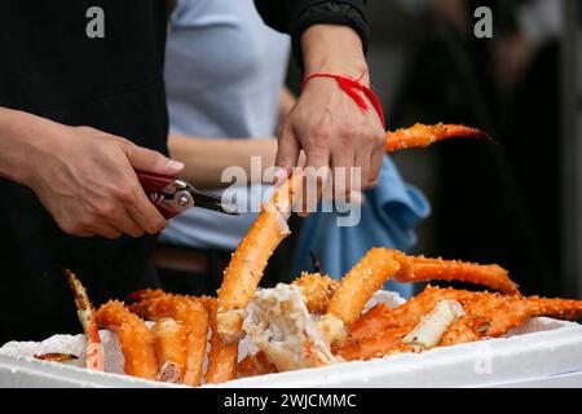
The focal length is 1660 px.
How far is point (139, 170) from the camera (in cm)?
166.0
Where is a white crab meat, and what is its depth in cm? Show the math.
Pixel: (286, 329)
Edges: (255, 294), (317, 365)
Size in pixels = √((317 - 255)² + (365 - 294)²) = 94 px
Physical size ≈ 8.8 cm
Depth = focal length × physical size / size in pixels = 1660 × 8.8 / 94 = 155.4 cm
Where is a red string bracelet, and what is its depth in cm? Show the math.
Pixel: (353, 92)
Edges: (309, 75), (383, 111)
Size in pixels = √((383 - 309)² + (111 - 75)²) = 82 px
Physical size ≈ 8.6 cm
Depth = focal length × physical size / size in pixels = 1660 × 8.6 / 82 = 174.1 cm
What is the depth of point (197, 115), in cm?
246.1
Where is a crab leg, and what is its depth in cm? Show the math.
Pixel: (402, 272)
Edges: (330, 300), (503, 269)
Size in pixels = √((503 - 330)² + (300 - 269)²) = 176 px
Physical size ≈ 17.9 cm
Depth = focal length × physical size / size in pixels = 1660 × 17.9 / 176 = 168.8 cm
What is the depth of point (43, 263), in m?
1.856
